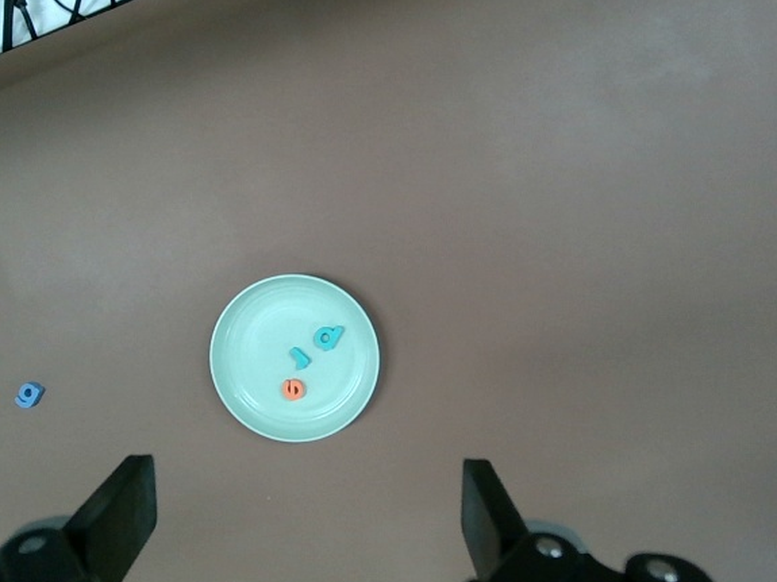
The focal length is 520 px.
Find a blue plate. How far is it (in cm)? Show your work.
Location: (277, 315)
Edges: (235, 298), (354, 417)
Span in pixels = sqrt((354 - 235)^2 + (417 - 298)^2) = 168 px
Physical span ≈ 19.8 cm
Depth = focal length * physical span / span in pixels = 520 * 19.8 / 168 = 61.3 cm
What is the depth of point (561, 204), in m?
0.599
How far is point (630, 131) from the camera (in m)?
0.588
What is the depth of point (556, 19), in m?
0.584
